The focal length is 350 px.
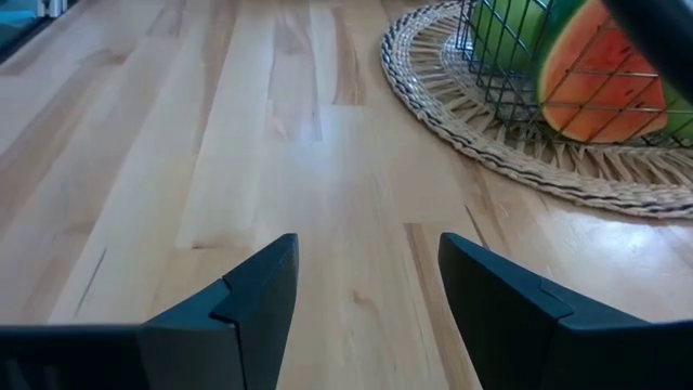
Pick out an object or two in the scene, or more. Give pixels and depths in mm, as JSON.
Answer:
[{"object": "watermelon slice", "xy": [598, 75], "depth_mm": 223}]

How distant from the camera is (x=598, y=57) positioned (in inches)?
8.44

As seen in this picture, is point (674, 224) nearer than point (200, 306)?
No

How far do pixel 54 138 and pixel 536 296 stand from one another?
300 mm

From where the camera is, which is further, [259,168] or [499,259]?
[259,168]

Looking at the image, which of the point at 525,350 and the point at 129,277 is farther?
the point at 129,277

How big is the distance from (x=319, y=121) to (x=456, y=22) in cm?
25.5

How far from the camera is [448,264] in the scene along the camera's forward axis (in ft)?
0.32

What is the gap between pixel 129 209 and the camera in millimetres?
205

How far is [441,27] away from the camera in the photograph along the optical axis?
403 millimetres

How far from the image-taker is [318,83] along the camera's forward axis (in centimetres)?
32.0

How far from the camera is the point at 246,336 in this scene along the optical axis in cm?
6.3

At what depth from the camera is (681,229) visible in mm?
224

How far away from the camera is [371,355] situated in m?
0.16

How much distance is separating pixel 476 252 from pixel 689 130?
29.1 cm

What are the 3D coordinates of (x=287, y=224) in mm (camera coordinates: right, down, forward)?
(-31, 16, 206)

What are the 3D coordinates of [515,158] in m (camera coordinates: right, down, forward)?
(0.127, -0.028, 0.256)

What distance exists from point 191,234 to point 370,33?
32.0 cm
